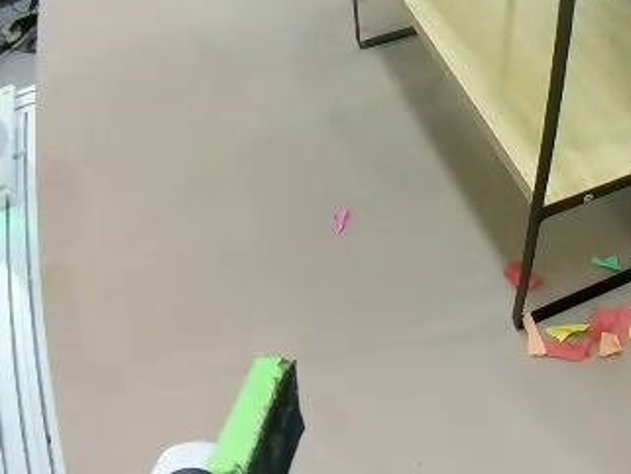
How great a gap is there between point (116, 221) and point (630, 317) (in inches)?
20.16

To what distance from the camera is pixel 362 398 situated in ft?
1.821

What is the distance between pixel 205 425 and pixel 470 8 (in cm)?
40.4

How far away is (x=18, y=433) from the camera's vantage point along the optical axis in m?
0.760

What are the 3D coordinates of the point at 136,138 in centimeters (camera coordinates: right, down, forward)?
(-21.0, -11.0, 81.4)

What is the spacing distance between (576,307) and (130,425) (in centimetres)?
38.7

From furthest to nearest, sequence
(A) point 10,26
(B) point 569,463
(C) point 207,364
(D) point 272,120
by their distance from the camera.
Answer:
(A) point 10,26
(D) point 272,120
(C) point 207,364
(B) point 569,463

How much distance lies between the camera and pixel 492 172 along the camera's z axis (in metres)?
0.651

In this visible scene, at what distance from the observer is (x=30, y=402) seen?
0.781 meters

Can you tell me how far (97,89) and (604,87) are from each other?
65.5 centimetres

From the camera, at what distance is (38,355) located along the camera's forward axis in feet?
2.653

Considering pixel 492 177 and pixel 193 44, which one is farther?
pixel 193 44

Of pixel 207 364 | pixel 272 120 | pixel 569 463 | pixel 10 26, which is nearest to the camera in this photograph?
pixel 569 463

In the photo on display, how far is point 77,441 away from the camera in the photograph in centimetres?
59.8

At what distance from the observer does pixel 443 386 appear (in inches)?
21.37

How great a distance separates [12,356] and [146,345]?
0.930 feet

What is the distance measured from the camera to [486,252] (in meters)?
0.603

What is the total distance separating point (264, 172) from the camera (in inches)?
28.73

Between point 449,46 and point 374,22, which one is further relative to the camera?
point 374,22

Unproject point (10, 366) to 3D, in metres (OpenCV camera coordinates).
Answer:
(-0.372, 0.161, 0.813)

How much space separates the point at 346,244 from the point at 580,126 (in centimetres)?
26.2

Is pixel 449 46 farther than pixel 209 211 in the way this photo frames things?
No

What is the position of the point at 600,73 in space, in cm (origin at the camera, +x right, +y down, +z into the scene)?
(20.1, -11.5, 47.1)
